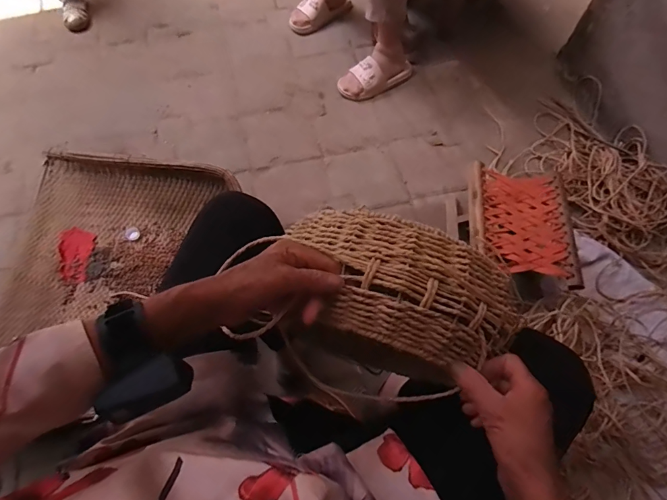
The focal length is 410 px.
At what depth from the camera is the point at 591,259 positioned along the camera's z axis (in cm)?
105.7

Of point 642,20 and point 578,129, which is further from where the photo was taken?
point 578,129

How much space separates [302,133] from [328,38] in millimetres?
422

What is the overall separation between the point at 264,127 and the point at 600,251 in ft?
3.302

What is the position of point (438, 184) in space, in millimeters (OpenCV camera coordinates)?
(298, -186, 1148)

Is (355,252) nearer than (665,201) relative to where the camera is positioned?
Yes

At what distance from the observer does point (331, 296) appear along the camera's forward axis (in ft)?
1.281

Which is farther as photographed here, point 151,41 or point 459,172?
point 151,41

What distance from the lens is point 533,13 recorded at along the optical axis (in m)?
1.531

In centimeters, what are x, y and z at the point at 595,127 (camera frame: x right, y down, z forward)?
(80.8, -38.0, 125.5)

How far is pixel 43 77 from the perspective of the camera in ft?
4.255

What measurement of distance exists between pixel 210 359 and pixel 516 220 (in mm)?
737

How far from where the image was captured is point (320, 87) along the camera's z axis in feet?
4.284

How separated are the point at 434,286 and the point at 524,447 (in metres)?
0.151

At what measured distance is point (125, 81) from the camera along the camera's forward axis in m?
1.295

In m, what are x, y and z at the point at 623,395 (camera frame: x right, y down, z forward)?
(0.645, 0.323, 0.904)

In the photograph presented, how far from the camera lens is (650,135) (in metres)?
1.116

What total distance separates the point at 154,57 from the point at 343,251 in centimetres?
129.1

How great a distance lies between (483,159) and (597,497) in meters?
0.856

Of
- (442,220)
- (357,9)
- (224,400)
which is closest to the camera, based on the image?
(224,400)

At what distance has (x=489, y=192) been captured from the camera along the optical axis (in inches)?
35.68

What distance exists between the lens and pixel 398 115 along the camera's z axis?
1.264m

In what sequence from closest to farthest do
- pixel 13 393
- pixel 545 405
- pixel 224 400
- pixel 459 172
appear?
pixel 13 393 < pixel 545 405 < pixel 224 400 < pixel 459 172
